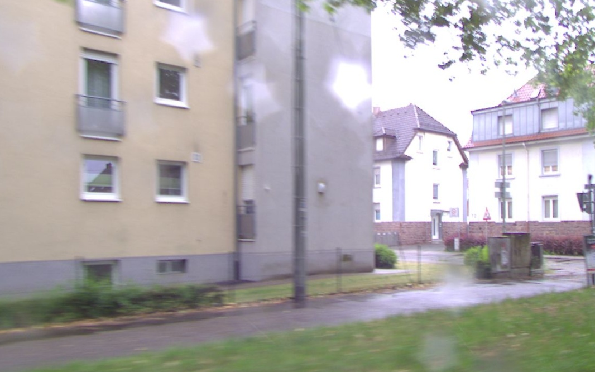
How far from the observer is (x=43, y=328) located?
364 inches

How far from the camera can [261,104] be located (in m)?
17.0

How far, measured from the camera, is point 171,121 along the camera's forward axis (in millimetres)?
16639

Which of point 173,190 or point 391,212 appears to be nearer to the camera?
point 173,190

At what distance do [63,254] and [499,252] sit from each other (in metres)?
12.4

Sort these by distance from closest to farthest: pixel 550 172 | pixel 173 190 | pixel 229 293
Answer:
pixel 229 293
pixel 173 190
pixel 550 172

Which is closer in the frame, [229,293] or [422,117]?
[229,293]

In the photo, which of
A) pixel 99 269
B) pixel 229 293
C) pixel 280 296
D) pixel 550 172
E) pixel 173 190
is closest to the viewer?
pixel 280 296

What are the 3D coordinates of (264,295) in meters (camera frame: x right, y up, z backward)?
(-0.80, -2.56, -13.40)

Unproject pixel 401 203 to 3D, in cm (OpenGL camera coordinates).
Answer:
(880, -143, -4619)

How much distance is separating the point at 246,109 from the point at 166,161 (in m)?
3.11

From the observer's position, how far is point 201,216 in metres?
17.0

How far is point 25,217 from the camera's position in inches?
558

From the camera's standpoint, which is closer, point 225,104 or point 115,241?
point 115,241

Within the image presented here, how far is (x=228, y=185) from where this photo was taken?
17.6 metres

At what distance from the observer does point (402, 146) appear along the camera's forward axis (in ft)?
154

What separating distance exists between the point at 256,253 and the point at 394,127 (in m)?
35.6

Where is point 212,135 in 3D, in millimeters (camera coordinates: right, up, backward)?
(-2580, 1481, -17376)

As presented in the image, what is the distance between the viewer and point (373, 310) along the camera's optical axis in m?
10.2

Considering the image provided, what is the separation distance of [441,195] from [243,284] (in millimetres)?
36588

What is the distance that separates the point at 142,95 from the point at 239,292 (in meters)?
6.20

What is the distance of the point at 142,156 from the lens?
16.0 metres

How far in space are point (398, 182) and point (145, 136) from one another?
108ft
